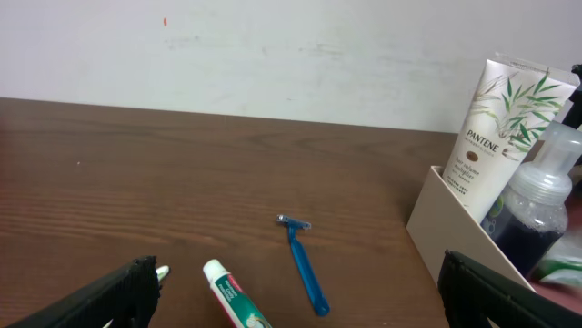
Turning the photo upside down by flipping it top to bottom, on which side would the tube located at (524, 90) appear, right or left? Answer: right
Would a gripper entering from the right border of the photo reach the bottle located at (524, 223) sooner than one entering from the left border? Answer: yes
Gust hitting the bottle located at (524, 223) on its centre-facing side: would it move left or right in the photo? Answer: right
Which direction in the picture, left or right, would the tube travel if it were pushed directly toward the gripper? Answer: left
